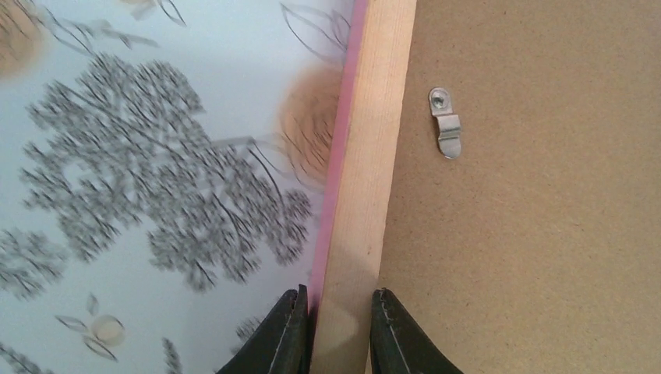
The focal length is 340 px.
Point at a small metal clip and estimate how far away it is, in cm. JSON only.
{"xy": [439, 97], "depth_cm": 11.6}
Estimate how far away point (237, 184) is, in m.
0.104
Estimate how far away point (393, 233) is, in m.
0.109
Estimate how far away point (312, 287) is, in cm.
10.4
